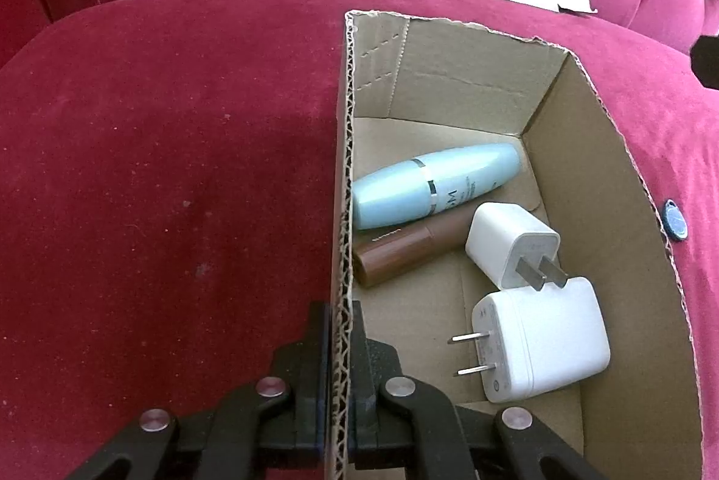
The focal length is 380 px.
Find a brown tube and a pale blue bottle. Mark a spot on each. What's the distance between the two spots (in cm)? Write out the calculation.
Brown tube: pixel (383, 257), depth: about 14.4 cm
Pale blue bottle: pixel (430, 183), depth: about 14.9 cm
Offset across the image: about 3.6 cm
Depth offset = 14.9 - 14.4 = 0.5 cm
Total distance = sqrt(offset across the image^2 + depth offset^2) = sqrt(3.6^2 + 0.5^2) = 3.6 cm
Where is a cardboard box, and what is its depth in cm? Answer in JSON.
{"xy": [423, 84], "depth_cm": 17.9}
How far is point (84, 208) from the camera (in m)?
0.170
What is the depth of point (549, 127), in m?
0.172
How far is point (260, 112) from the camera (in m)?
0.209
